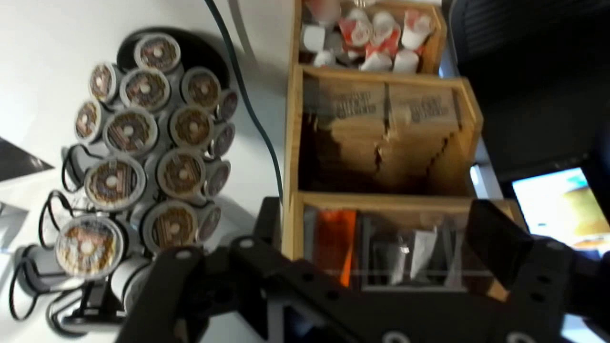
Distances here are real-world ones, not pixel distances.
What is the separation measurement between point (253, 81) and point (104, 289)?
1.089 feet

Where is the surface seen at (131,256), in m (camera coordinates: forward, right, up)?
(0.283, -0.142, -0.068)

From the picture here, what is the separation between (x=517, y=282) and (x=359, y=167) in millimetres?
294

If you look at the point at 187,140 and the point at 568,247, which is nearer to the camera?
the point at 568,247

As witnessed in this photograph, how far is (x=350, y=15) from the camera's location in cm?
41.5

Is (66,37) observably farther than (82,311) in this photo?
Yes

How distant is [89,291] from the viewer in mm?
298

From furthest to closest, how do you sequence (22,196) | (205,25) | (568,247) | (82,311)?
(22,196)
(205,25)
(82,311)
(568,247)

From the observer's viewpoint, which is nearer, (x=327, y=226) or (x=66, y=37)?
(x=327, y=226)

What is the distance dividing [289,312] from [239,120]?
0.520 m

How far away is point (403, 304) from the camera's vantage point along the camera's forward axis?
90 mm

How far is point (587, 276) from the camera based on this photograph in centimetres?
11.0

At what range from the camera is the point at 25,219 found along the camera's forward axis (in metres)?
0.918

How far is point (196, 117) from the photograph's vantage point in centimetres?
38.8

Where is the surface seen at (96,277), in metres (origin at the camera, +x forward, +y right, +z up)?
(0.266, -0.160, -0.079)

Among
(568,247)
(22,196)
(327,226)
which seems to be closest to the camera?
(568,247)

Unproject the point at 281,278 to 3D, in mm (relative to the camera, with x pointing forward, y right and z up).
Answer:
(91, -7, -27)

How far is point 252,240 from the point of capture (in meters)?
0.115

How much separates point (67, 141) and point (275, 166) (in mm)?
386

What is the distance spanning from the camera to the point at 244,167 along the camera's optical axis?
722 millimetres

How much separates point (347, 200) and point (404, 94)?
13.5 centimetres

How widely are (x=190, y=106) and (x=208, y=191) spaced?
0.317ft

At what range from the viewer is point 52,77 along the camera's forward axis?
51.3cm
